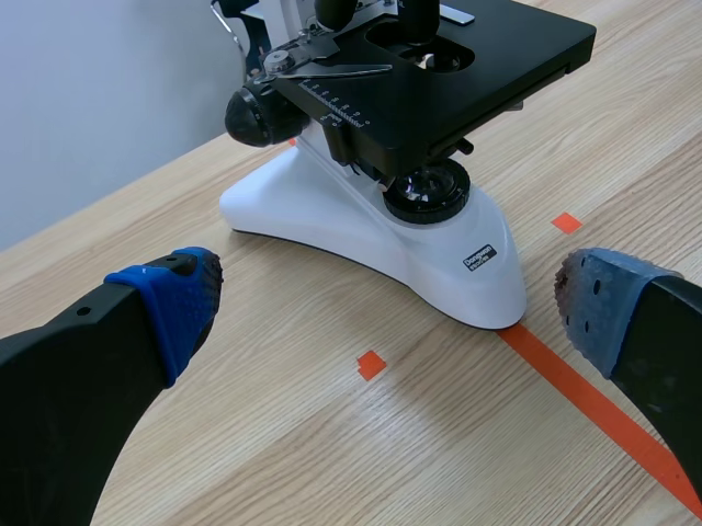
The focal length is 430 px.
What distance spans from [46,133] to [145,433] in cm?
114.0

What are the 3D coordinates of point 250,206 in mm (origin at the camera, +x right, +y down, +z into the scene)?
(-96, -59, 397)

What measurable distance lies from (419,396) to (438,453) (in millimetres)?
41

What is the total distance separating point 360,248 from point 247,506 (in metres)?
0.204

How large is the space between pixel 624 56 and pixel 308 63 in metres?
0.460

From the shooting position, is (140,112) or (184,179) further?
(140,112)

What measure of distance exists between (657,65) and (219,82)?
4.193 ft

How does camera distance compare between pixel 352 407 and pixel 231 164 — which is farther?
pixel 231 164

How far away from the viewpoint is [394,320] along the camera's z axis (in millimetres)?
352

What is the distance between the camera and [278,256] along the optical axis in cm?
41.6

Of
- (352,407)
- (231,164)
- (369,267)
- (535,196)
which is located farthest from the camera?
(231,164)

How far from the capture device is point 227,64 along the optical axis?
1.402 m

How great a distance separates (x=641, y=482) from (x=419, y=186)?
23.4cm

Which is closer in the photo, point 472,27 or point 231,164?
point 472,27

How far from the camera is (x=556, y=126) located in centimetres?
45.9

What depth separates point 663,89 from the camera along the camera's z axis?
18.31 inches

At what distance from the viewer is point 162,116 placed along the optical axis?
52.14 inches

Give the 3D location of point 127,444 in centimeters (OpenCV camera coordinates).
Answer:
(-17.4, 13.3, 32.7)

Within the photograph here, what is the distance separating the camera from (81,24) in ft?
3.512

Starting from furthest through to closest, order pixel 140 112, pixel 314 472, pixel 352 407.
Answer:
pixel 140 112, pixel 352 407, pixel 314 472

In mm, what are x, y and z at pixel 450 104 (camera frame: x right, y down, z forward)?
(46, -80, 206)

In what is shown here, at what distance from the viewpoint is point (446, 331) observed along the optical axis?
1.108ft

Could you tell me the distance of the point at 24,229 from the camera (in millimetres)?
1191
